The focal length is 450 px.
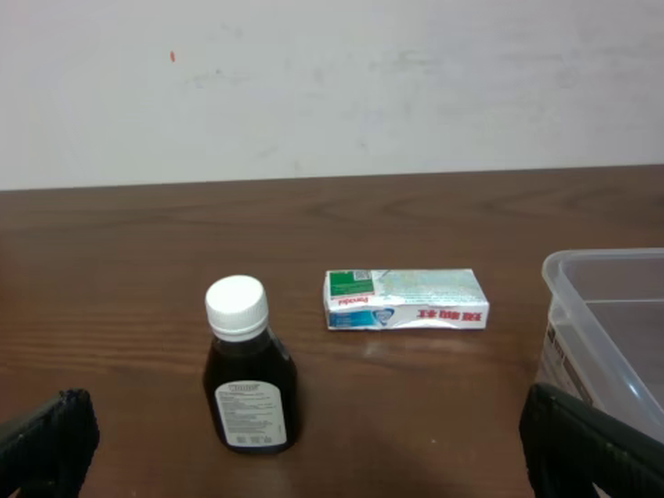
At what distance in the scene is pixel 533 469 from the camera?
0.311ft

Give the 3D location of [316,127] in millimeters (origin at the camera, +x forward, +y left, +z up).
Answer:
(569, 21, 153)

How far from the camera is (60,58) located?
20.47 inches

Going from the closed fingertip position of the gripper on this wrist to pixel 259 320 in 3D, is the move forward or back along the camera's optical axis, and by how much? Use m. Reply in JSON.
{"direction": "forward", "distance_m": 0.128}

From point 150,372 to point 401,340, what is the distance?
7.44 inches

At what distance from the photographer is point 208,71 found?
1.739 ft

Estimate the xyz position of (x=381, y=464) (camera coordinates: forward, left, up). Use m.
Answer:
(0.260, -0.028, -0.124)

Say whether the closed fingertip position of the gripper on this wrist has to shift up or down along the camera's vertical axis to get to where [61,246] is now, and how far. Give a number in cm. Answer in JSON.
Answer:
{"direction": "up", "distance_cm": 3.6}

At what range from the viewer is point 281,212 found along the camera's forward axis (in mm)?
528

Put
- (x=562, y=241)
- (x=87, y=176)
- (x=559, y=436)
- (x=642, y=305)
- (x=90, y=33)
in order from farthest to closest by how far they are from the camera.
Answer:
(x=87, y=176) > (x=90, y=33) > (x=562, y=241) > (x=642, y=305) > (x=559, y=436)

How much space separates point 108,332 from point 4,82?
0.40 meters

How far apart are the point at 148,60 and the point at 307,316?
0.38m

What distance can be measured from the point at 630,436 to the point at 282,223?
448 millimetres

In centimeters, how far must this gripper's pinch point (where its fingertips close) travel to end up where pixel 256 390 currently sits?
15.0

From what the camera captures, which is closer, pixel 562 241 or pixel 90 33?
pixel 562 241

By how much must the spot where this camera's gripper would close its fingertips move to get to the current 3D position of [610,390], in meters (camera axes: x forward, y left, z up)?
(0.088, -0.117, -0.022)

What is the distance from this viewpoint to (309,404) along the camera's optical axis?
296mm

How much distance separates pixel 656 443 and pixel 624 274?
8.90 inches

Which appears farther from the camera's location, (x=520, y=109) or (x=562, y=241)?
(x=520, y=109)

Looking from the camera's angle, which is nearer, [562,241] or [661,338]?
[661,338]

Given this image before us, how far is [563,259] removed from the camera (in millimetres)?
255

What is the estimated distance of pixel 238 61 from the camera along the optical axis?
52.4 centimetres

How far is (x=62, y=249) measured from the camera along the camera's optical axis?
0.48 m

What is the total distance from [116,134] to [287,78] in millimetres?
240

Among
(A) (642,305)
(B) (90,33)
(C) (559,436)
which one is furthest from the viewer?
(B) (90,33)

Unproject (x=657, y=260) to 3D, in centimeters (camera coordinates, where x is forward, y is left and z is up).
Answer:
(26.0, -17.9, -0.7)

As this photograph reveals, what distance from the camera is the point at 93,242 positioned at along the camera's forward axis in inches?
19.10
